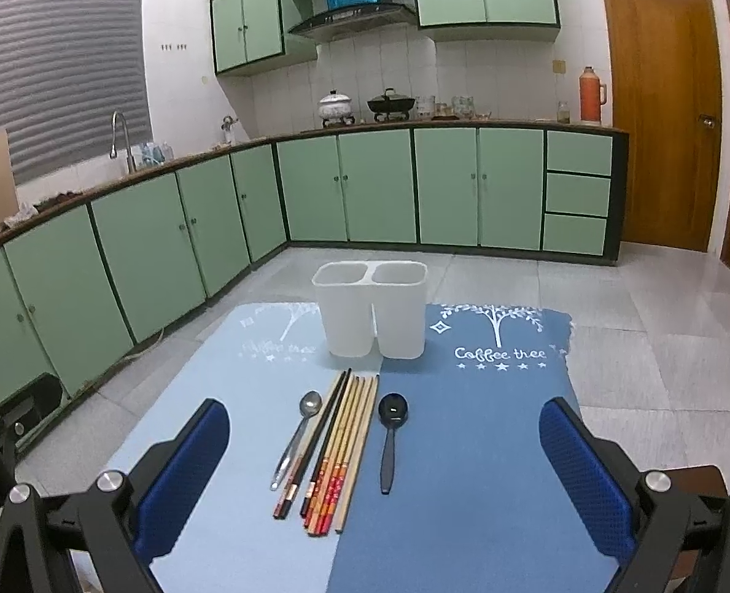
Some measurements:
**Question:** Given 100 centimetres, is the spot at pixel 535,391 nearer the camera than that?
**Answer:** yes

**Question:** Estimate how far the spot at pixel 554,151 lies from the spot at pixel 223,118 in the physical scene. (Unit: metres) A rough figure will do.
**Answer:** That's roughly 2.24 metres.

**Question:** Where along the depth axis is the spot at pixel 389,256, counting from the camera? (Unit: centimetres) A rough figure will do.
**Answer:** Looks like 226 centimetres.

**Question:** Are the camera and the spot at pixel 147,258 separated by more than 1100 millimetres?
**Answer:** yes

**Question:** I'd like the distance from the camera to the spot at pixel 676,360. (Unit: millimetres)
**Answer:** Depth: 1080 millimetres.

